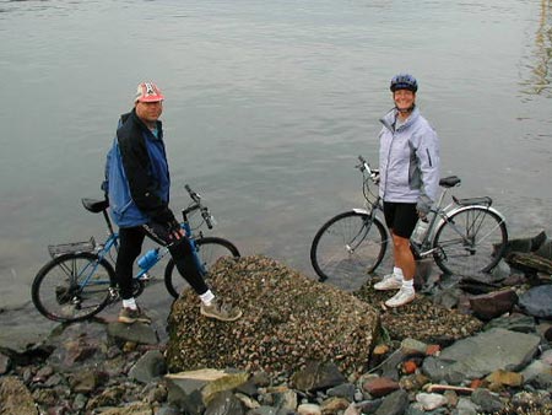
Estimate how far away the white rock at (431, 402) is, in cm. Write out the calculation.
Opposite edges: (415, 401), (447, 401)
Actual size ≈ 29.6 cm
Apparent size = 447 - 415 = 32 px
Focal length ≈ 590 px
Depth = focal length · actual size / apparent size = 590 · 29.6 / 32 = 545.8 cm
